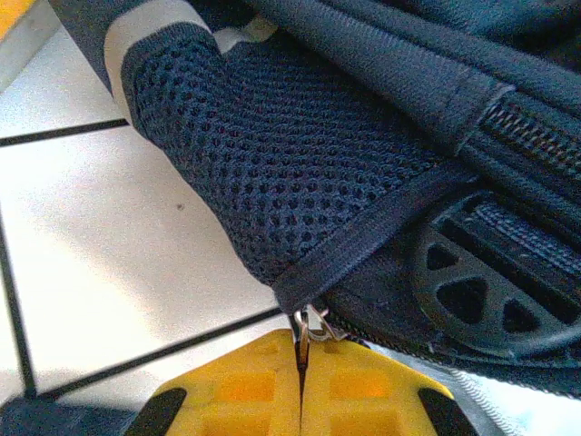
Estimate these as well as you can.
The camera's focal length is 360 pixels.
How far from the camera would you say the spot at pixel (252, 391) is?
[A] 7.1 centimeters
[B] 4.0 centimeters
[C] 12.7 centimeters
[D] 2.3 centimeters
A
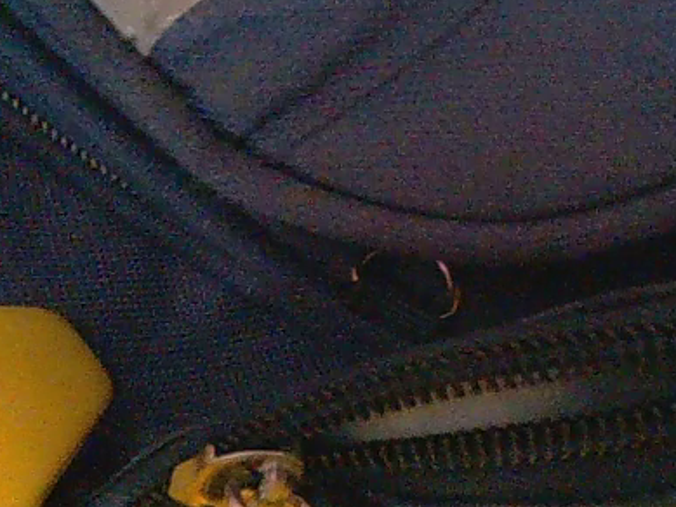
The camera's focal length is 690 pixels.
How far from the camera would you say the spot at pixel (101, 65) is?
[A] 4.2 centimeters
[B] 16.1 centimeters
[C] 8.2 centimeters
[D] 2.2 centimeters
C
